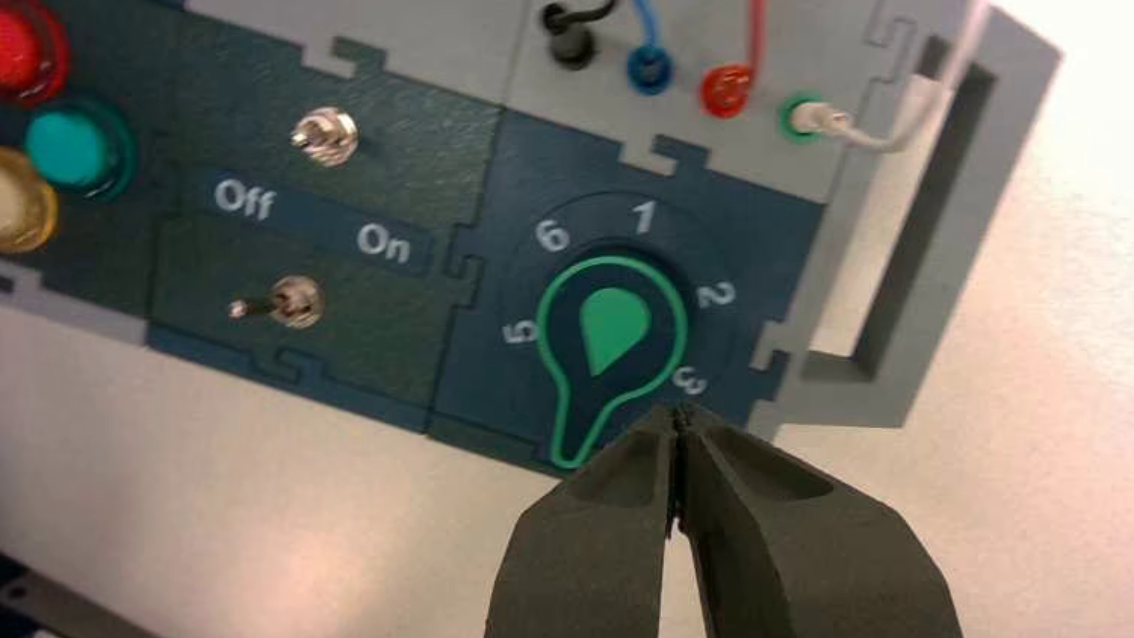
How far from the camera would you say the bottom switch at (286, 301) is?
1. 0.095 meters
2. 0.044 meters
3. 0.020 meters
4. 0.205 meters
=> 4.
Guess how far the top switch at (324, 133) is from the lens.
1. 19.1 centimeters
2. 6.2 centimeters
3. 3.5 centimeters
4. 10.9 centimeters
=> 1.
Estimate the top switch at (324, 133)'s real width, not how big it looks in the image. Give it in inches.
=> 0.7 inches
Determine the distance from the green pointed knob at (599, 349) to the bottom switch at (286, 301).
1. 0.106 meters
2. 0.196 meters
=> 1.
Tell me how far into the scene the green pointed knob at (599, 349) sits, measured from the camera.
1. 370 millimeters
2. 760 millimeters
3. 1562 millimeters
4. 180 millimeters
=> 4.
